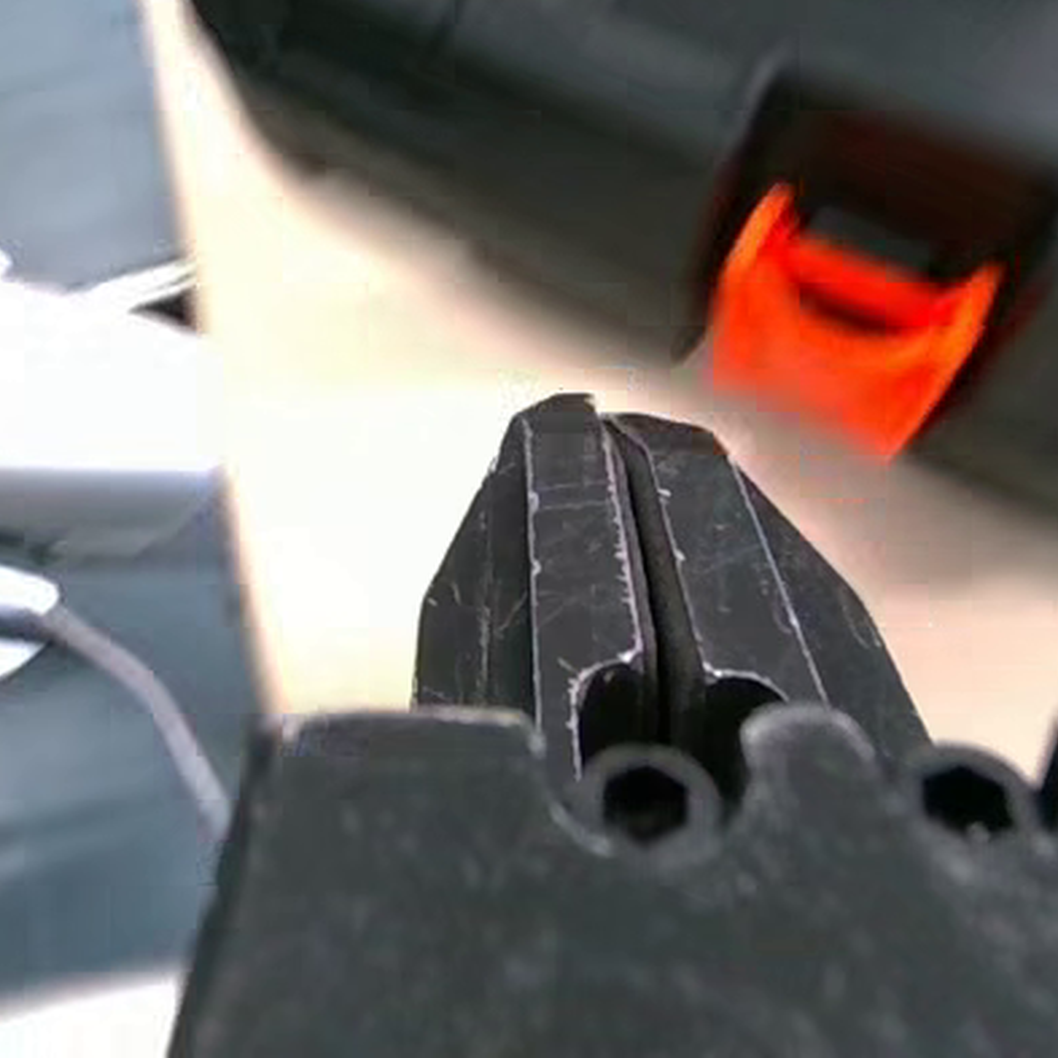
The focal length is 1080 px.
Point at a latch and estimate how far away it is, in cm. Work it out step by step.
Pixel: (857, 319)
Opposite edges: (718, 279), (963, 369)
Size in the image = sqrt((963 - 718)^2 + (369 - 279)^2) = 261 px
True size: about 3.1 cm
Distance from the camera = focal length * true size / size in the image = 1080 * 3.1 / 261 = 12.8 cm
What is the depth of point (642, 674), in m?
0.062
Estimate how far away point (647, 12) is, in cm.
13.0
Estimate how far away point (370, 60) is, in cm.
14.9
